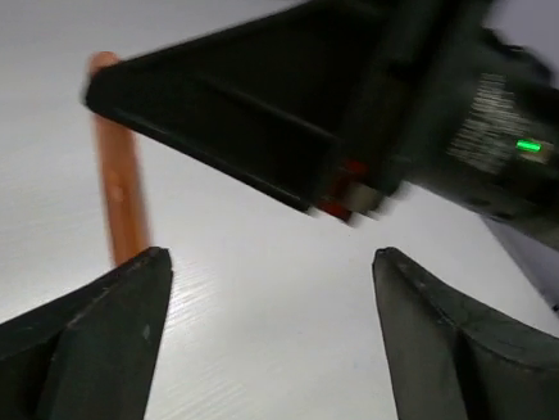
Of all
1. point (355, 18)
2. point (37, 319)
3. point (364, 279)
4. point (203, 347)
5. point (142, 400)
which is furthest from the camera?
point (364, 279)

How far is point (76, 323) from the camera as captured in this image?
3.51 inches

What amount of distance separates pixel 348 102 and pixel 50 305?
9.7 cm

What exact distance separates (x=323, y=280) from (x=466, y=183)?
0.381 m

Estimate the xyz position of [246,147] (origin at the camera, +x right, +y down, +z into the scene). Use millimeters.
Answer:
(-10, -19, 154)

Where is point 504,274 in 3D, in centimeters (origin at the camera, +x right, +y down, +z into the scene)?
(32.0, 9.1, 70.4)

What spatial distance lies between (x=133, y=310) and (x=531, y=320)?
686 mm

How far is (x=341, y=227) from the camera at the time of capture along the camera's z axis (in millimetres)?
602

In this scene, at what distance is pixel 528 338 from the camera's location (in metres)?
0.079

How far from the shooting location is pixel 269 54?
0.149 m

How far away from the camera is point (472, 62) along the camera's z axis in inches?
6.14

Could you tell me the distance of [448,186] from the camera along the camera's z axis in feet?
0.572

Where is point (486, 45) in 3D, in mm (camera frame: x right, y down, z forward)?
(67, -53, 158)

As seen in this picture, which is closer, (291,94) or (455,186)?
(291,94)

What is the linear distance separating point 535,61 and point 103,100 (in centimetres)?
14.5

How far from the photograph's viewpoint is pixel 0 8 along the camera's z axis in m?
0.545

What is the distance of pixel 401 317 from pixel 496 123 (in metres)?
0.080

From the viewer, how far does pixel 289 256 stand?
1.767ft

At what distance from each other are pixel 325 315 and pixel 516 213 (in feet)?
1.173

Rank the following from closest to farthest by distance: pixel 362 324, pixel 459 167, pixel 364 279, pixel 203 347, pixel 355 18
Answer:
pixel 355 18 < pixel 459 167 < pixel 203 347 < pixel 362 324 < pixel 364 279

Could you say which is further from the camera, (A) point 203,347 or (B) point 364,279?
(B) point 364,279

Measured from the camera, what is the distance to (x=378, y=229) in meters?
0.632

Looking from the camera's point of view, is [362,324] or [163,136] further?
[362,324]
